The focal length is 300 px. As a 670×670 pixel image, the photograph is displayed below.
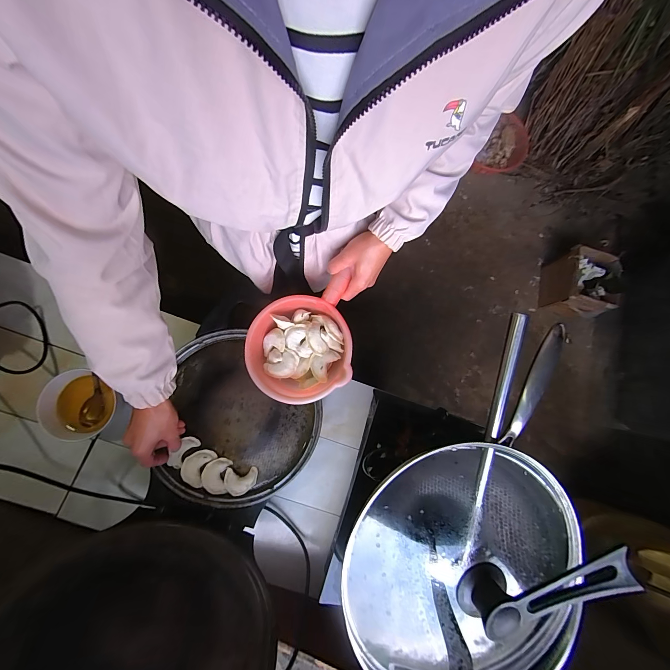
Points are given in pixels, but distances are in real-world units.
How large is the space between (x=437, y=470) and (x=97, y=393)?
64.9 cm

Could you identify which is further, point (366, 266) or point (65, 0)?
point (366, 266)

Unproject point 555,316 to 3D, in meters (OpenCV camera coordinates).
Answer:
(1.065, -0.092, 1.433)

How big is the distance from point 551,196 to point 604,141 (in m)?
0.310

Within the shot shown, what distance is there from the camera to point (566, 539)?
1.479ft

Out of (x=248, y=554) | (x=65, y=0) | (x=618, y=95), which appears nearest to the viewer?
(x=65, y=0)

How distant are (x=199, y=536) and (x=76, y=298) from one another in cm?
40.8

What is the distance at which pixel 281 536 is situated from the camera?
2.009 ft

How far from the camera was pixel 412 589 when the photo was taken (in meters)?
0.374

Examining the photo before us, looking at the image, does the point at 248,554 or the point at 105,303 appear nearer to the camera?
the point at 105,303

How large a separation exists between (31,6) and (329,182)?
192mm

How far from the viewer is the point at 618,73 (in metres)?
1.384

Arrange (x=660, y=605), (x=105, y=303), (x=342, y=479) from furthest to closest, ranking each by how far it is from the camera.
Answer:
(x=660, y=605) > (x=342, y=479) > (x=105, y=303)

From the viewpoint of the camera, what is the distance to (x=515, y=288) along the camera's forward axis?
5.078 ft

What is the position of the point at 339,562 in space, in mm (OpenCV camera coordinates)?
(8, 398, 520)

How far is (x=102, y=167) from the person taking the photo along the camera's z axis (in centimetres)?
24.6

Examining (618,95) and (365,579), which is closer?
(365,579)

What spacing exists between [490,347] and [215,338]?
1342mm

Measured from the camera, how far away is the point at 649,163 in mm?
1438

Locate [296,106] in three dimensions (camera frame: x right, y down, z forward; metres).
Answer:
(-0.028, -0.164, 0.213)

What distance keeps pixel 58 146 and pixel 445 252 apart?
1612 millimetres

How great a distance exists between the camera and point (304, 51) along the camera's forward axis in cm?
18.8

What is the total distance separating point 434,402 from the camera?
1.350 metres
